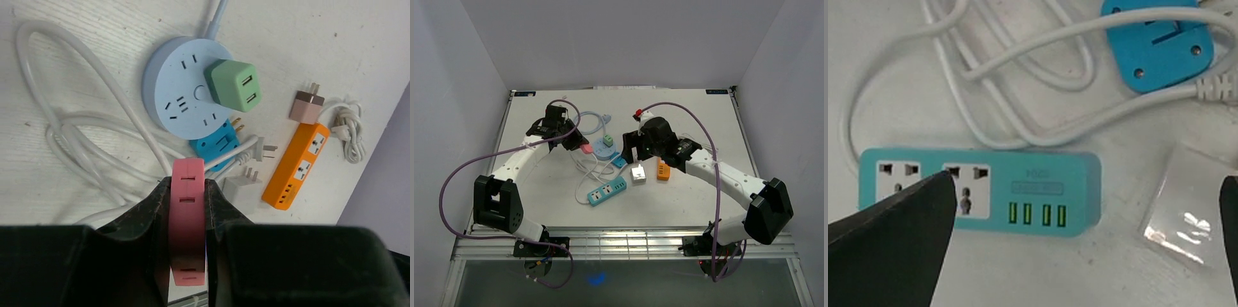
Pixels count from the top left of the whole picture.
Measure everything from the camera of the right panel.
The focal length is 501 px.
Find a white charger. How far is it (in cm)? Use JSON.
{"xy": [1181, 211], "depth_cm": 27.9}
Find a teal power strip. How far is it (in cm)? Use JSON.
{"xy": [980, 189], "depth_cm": 30.8}
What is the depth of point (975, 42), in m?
0.342
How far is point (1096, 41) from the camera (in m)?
0.321
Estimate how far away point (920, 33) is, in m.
0.306
